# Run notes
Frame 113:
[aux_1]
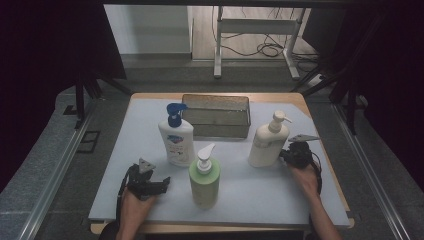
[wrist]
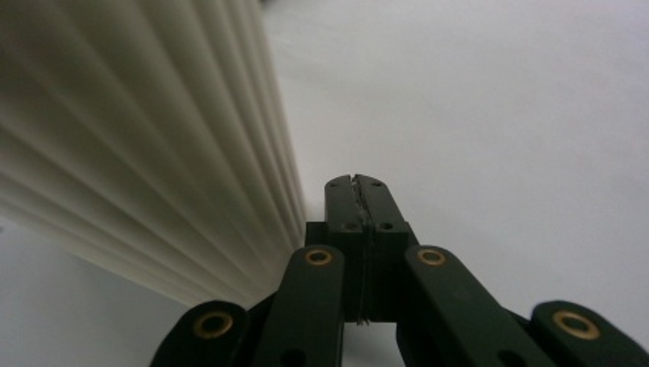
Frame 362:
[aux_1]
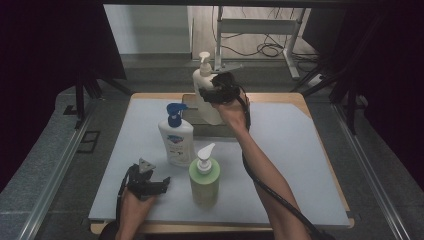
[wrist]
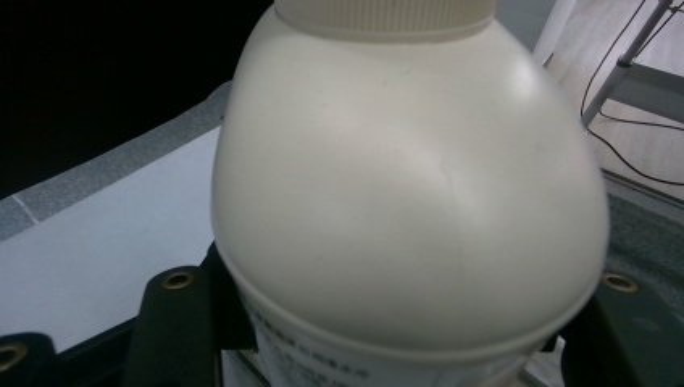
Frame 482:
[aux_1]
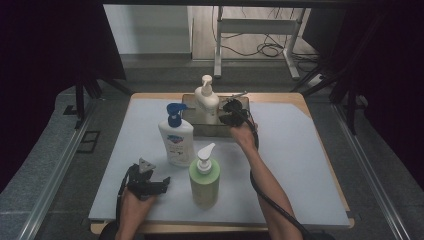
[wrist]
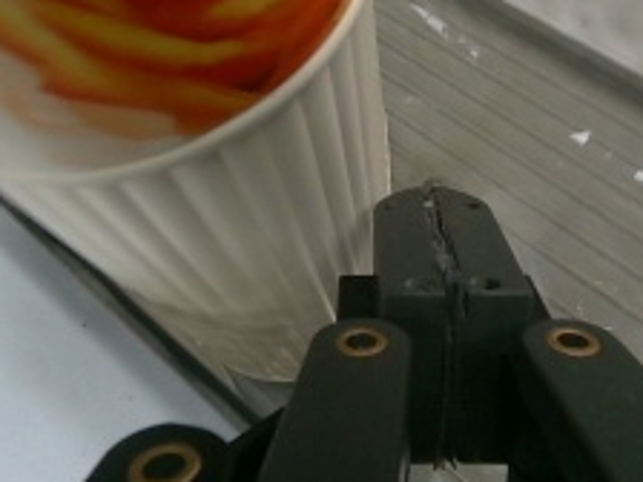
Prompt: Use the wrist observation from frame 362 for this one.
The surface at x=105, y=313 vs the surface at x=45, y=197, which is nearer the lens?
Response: The surface at x=105, y=313 sits closer.

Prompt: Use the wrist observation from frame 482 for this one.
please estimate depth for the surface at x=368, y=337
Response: It's about 7.5 cm away.

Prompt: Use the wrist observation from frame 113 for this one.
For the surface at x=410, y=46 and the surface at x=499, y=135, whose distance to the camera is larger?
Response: The surface at x=410, y=46 lies farther out.

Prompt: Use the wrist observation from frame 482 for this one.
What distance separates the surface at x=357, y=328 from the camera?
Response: It's 7.5 cm away.

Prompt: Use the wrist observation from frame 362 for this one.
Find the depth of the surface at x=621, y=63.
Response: Around 120.0 cm.

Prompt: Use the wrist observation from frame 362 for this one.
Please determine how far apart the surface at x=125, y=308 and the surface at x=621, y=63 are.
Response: My estimate is 156.7 cm.

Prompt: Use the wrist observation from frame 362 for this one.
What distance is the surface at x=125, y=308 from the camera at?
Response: I'd say 30.2 cm.

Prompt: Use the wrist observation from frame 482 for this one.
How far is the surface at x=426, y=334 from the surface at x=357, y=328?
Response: Looks like 1.0 cm.

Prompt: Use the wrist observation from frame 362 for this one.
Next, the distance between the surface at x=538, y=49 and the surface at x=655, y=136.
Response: The distance is about 73.1 cm.

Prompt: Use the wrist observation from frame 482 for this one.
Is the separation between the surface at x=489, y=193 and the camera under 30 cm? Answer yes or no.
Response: Yes

